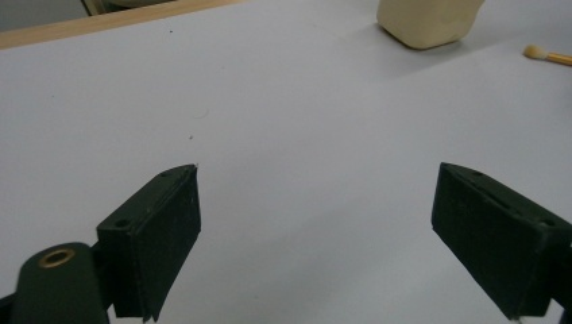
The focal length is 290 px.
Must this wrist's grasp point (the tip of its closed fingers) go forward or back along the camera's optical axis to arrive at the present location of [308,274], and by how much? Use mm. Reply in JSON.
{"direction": "forward", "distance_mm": 48}

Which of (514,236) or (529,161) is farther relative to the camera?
(529,161)

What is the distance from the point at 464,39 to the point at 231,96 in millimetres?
269

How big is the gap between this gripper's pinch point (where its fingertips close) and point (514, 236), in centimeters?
6.4

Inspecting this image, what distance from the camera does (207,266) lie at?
164 millimetres

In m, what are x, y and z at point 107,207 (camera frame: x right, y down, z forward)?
(-0.115, 0.029, 0.188)

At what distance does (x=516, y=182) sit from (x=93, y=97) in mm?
342

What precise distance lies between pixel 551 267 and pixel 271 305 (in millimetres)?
121

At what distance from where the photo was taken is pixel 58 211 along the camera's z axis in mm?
185

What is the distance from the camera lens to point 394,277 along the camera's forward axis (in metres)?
0.161

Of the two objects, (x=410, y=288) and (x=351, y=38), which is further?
(x=351, y=38)

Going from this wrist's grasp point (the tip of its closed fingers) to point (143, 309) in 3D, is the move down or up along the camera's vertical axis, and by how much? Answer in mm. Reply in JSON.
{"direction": "down", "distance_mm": 27}

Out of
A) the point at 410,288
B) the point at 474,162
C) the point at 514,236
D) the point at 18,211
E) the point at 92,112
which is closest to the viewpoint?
the point at 514,236

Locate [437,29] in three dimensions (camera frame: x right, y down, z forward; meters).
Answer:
(0.148, -0.130, 0.285)

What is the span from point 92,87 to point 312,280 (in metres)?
0.256

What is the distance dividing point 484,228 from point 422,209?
0.119 meters

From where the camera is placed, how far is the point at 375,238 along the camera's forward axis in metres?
0.176

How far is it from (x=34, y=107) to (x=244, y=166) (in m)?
0.195

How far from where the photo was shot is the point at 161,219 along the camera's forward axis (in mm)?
74

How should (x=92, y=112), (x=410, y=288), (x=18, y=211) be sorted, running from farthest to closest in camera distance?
(x=92, y=112) > (x=18, y=211) > (x=410, y=288)

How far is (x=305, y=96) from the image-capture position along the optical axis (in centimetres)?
25.9

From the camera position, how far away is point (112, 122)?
0.237m

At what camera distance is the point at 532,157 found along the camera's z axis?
21.7 cm

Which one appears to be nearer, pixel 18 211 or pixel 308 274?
pixel 308 274

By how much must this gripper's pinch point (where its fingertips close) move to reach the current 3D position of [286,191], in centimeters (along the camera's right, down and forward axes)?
(-0.9, 1.2, 8.4)

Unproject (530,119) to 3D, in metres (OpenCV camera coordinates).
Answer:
(0.205, -0.036, 0.244)

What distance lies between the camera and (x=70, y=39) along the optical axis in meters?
0.316
